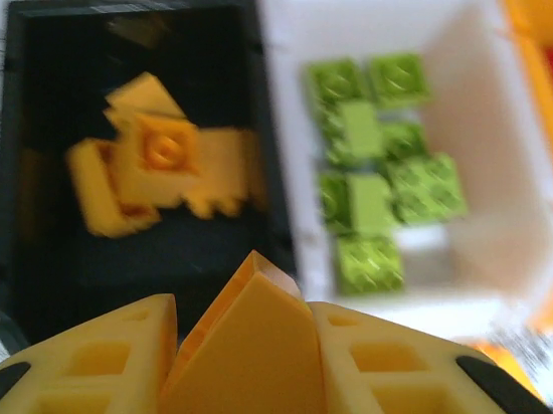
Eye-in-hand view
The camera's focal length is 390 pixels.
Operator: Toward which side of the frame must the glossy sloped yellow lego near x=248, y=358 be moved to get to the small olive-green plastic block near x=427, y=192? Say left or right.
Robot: right
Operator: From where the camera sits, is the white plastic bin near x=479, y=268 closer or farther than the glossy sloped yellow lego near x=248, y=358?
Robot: farther
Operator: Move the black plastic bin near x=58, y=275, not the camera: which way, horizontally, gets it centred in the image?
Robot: right
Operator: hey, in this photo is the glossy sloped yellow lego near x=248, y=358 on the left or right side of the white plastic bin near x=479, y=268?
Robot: left
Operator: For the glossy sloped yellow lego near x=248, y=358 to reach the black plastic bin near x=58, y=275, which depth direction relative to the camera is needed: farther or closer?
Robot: farther
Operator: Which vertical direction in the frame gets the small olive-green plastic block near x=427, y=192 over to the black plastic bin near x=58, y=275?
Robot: down
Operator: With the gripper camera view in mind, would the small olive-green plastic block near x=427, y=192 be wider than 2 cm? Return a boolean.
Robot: true
